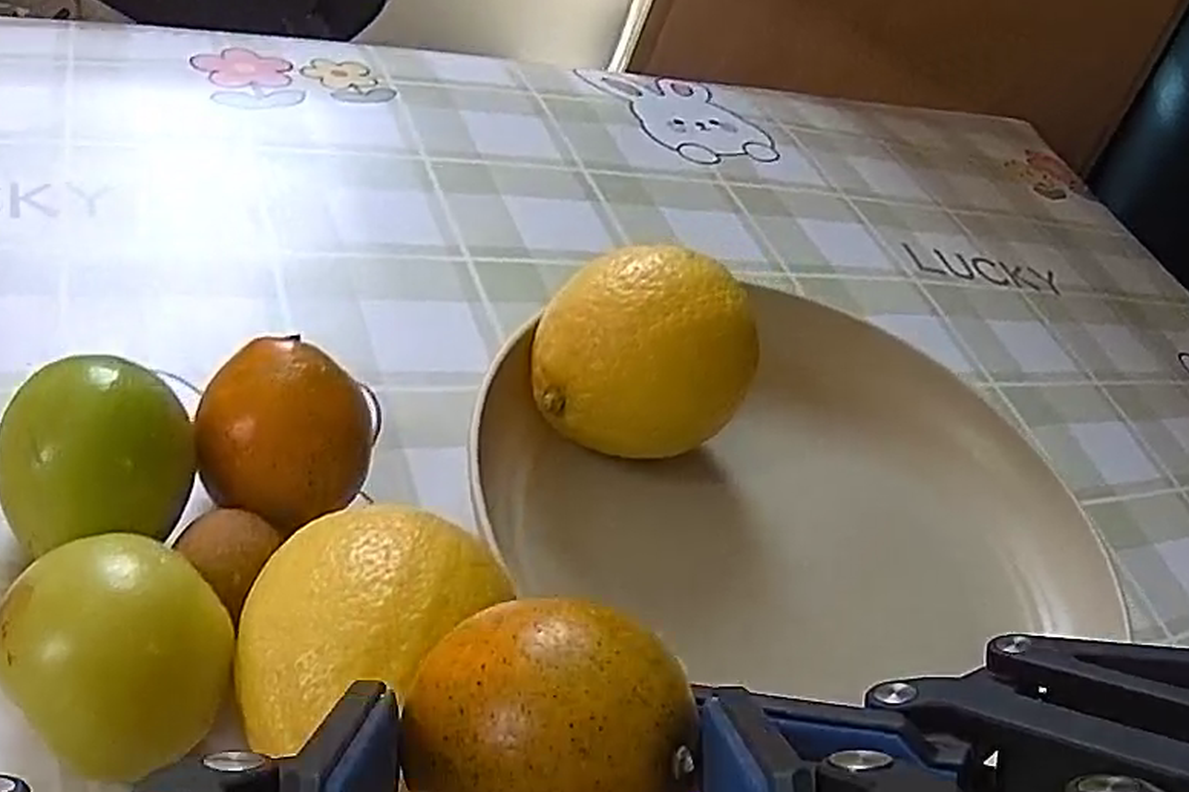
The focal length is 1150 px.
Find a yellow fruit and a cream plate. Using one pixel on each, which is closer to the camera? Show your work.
Yellow fruit: pixel (645, 350), depth ≈ 28.3 cm
Cream plate: pixel (868, 521), depth ≈ 32.9 cm
Comparison: 28.3 < 32.9
Answer: yellow fruit
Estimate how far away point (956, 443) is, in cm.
34.9
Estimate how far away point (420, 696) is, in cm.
14.9
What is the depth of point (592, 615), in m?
0.15
